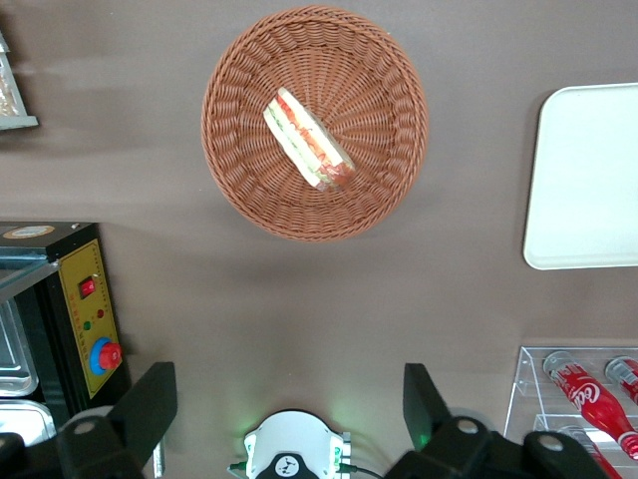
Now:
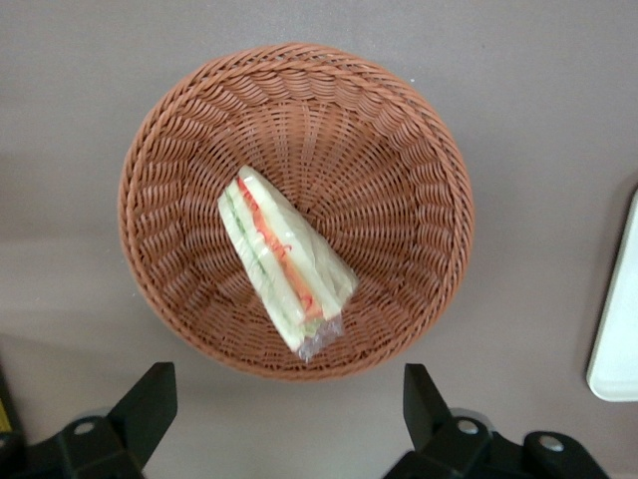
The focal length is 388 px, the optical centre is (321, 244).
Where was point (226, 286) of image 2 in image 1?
[265, 179]
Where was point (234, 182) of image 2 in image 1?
[274, 99]
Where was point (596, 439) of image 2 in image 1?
[534, 305]
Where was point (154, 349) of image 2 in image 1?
[212, 233]
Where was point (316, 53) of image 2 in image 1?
[326, 11]
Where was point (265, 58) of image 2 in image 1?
[296, 15]
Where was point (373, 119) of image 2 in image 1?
[363, 57]
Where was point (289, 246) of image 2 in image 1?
[310, 129]
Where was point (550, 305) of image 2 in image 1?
[492, 195]
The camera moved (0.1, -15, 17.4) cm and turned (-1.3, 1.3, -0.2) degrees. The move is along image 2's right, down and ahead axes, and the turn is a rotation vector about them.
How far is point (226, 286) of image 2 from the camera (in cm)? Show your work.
Same point in image 1: (265, 179)
Lens distortion: small
With the camera's turn undone = (265, 179) rotated by (1.3, -1.3, 0.2) degrees = (256, 169)
Disparity in y = 169 - 286 = -117 px
Pixels from centre = 169 - 244 = -75 px
Depth = (focal length * move down - pixels from centre * move ahead) / disparity = (388 * (-15) - (-75) * 17.4) / (-117) = (-5820 - (-1305)) / (-117) = -4515 / (-117) = 38.6 cm
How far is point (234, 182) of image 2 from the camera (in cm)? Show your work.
Same point in image 1: (274, 99)
Lens distortion: small
With the camera's turn undone = (274, 99) rotated by (1.3, -1.3, 0.2) degrees = (265, 88)
Disparity in y = 88 - 182 = -94 px
Pixels from centre = 88 - 244 = -156 px
Depth = (focal length * move down - pixels from centre * move ahead) / disparity = (388 * (-15) - (-156) * 17.4) / (-94) = (-5820 - (-2714.4)) / (-94) = -3105.6 / (-94) = 33.0 cm
